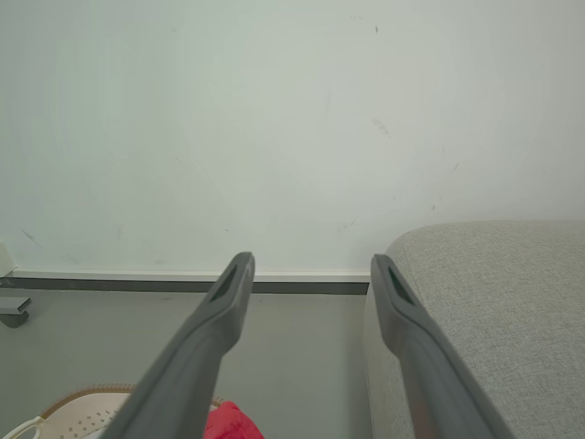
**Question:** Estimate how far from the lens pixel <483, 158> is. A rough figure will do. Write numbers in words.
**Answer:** fifty-nine centimetres

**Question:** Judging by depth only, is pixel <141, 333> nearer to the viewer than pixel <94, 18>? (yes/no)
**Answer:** no

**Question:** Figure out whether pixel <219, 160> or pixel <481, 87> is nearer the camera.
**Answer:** pixel <481, 87>

